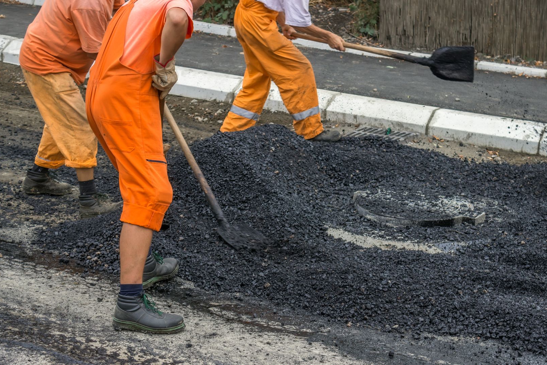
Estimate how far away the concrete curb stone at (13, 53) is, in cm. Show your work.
Edge pixels: (17, 38), (14, 64)
Actual span ≈ 37.1 cm
Span in the image = √((17 - 14)² + (64 - 38)²) = 26 px
Focal length ≈ 610 px
Depth = focal length × actual span / span in the image = 610 × 37.1 / 26 = 870.4 cm
